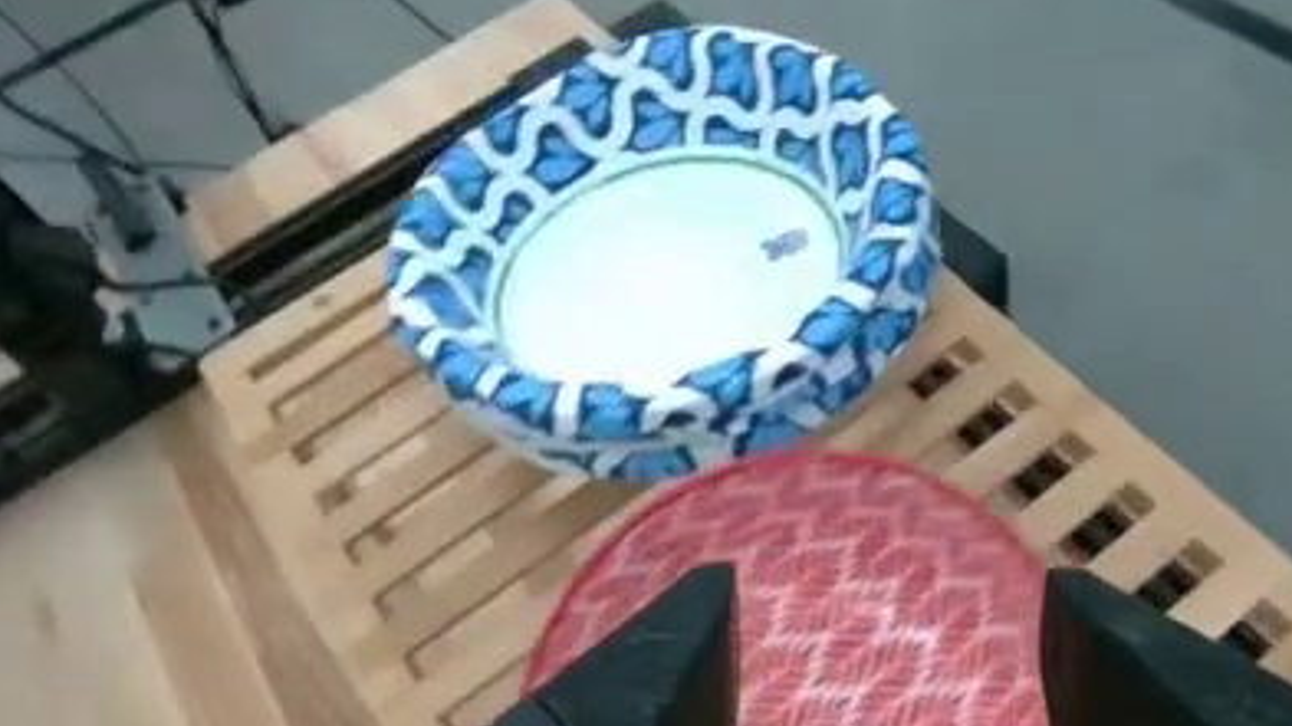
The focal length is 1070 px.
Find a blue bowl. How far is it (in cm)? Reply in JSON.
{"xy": [711, 93], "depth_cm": 40.6}
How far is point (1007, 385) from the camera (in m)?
0.372
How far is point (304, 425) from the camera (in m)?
0.419
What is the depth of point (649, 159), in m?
0.417
